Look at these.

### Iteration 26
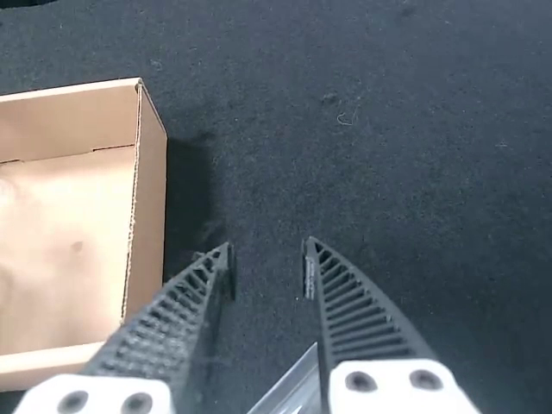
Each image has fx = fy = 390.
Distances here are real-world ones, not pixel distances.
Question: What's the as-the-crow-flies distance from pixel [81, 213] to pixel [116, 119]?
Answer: It comes to 62 mm.


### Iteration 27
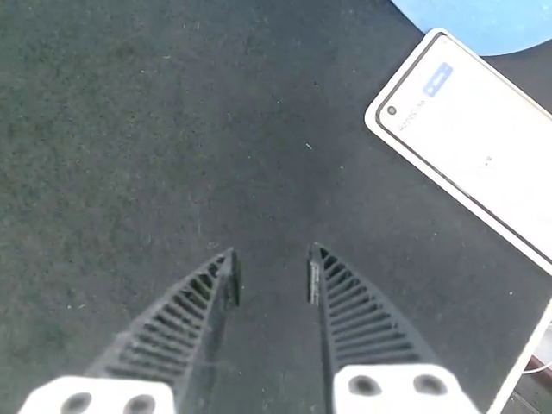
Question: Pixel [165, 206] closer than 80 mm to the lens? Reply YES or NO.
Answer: NO.

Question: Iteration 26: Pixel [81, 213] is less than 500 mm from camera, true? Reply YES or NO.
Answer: YES.

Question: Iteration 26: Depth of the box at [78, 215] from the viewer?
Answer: The depth is 240 mm.

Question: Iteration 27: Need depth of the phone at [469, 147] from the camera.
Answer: The phone at [469, 147] sits about 203 mm away.

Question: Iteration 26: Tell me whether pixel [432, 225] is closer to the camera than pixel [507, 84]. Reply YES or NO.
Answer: YES.

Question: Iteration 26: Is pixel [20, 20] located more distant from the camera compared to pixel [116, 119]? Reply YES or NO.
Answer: YES.

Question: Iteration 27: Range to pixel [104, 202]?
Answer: 181 mm, roughly.

